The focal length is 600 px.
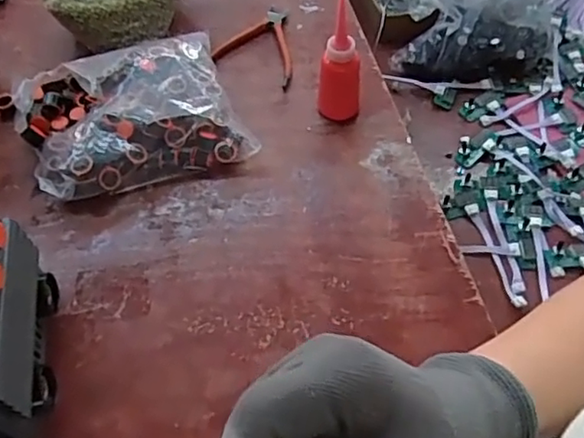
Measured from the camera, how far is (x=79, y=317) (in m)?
0.57

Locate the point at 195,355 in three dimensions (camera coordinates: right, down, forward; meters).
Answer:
(-0.086, 0.121, 0.550)

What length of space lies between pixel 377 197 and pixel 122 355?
0.29m

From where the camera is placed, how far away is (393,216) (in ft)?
2.04

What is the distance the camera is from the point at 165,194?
643 mm

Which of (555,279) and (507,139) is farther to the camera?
(507,139)

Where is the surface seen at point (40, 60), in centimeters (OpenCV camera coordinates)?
(-31.7, -19.9, 74.8)

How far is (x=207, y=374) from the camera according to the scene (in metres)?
0.54

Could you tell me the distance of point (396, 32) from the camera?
868 millimetres

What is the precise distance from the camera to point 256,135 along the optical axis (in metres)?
0.67

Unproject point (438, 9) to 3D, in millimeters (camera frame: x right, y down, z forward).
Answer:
(203, -291, 820)

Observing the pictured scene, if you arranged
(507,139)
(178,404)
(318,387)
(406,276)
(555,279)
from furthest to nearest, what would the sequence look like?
(507,139), (555,279), (406,276), (178,404), (318,387)

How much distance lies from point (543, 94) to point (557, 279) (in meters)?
0.28

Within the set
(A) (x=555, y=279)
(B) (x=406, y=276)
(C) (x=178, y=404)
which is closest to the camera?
(C) (x=178, y=404)

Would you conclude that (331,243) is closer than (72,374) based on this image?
No

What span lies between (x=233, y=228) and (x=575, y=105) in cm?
50.2

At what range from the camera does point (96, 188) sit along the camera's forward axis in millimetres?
625

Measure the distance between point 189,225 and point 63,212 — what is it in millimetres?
136

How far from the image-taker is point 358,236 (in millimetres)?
609

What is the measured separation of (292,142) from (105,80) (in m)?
0.22

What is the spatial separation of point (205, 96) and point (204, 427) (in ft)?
1.11

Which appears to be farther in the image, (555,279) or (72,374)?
(555,279)

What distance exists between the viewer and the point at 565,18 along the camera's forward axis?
0.87 m
